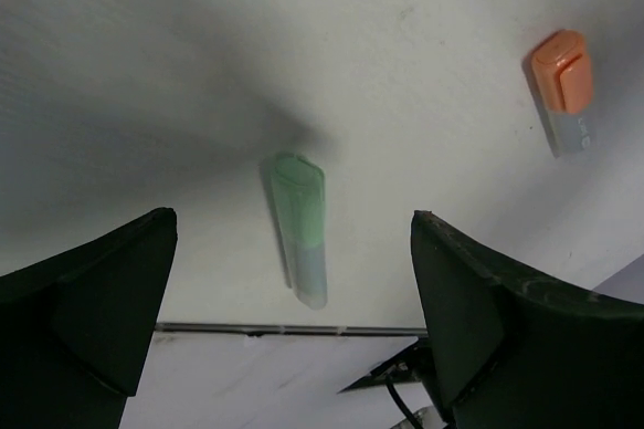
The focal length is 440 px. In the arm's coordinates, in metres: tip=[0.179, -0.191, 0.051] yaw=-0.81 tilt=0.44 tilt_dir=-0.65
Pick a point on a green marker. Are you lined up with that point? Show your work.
Green marker: at (296, 177)
Going straight down, the gripper lands at: (252, 146)
Gap right in the picture ≈ 0.013 m
Gap up in the picture ≈ -0.011 m
Picture right, in the arm's axes = (cos(yaw), sin(yaw)) = (cos(-0.81), sin(-0.81)) = (0.689, -0.724)
Picture up, in the arm's axes = (-sin(yaw), cos(yaw)) = (0.724, 0.689)
Move = gap right × picture right + gap up × picture up = 0.013 × (0.689, -0.724) + (-0.011) × (0.724, 0.689) = (0.001, -0.017) m
New position = tip + move = (0.179, -0.191) + (0.001, -0.017) = (0.180, -0.208) m
Distance to move = √(0.001² + (-0.017)²) = 0.017 m
Lined up (within 0.02 m)? 0.017 < 0.02, so yes
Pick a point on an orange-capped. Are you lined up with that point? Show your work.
Orange-capped: at (561, 65)
Going straight down, the gripper lands at: (252, 146)
Gap right in the picture ≈ 0.140 m
Gap up in the picture ≈ 0.011 m
Picture right, in the arm's axes = (cos(yaw), sin(yaw)) = (cos(-0.81), sin(-0.81)) = (0.689, -0.724)
Picture up, in the arm's axes = (-sin(yaw), cos(yaw)) = (0.724, 0.689)
Move = gap right × picture right + gap up × picture up = 0.140 × (0.689, -0.724) + 0.011 × (0.724, 0.689) = (0.104, -0.094) m
New position = tip + move = (0.179, -0.191) + (0.104, -0.094) = (0.283, -0.285) m
Distance to move = √(0.104² + (-0.094)²) = 0.140 m
Lined up (within 0.02 m)? 0.140 ≥ 0.02, so no
